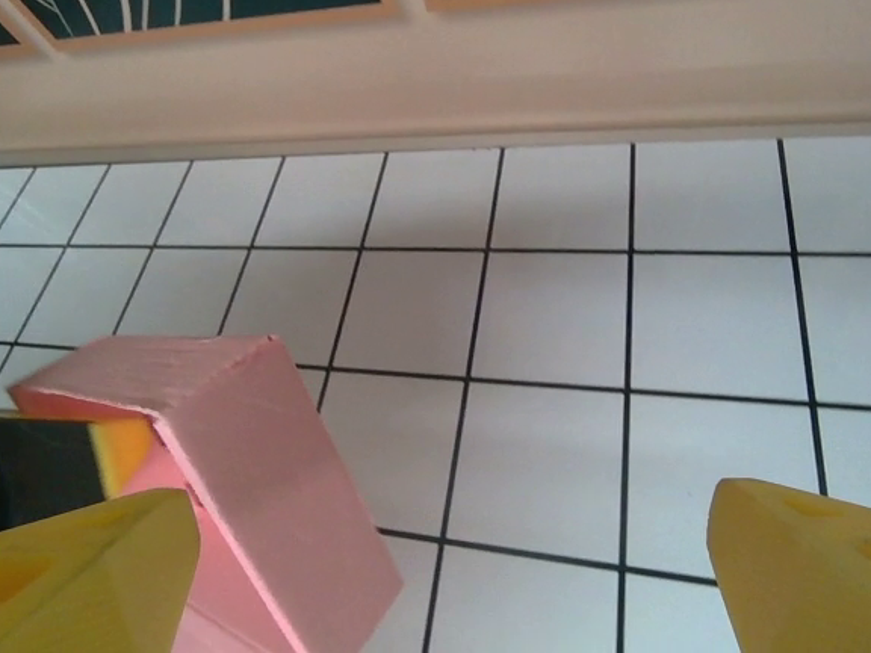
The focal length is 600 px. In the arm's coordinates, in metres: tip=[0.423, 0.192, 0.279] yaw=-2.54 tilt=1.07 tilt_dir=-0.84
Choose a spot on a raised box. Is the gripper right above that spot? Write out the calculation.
Raised box: pixel (241, 457)
Going straight down, the gripper lands at: (567, 637)
Gap right in the image ~ -0.070 m
Gap up in the image ~ 0.031 m
Image right, in the arm's axes = (cos(yaw), sin(yaw)) = (cos(-2.54), sin(-2.54)) = (-0.824, -0.566)
Image up, in the arm's axes = (-sin(yaw), cos(yaw)) = (0.566, -0.824)
Move = gap right * image right + gap up * image up = -0.070 * (-0.824, -0.566) + 0.031 * (0.566, -0.824) = (0.075, 0.014) m
Goal = tip + move = (0.423, 0.192) + (0.075, 0.014) = (0.498, 0.206) m
Distance to move = sqrt(0.075**2 + 0.014**2) = 0.076 m
Lined up (within 0.02 m)? 0.076 >= 0.02, so no
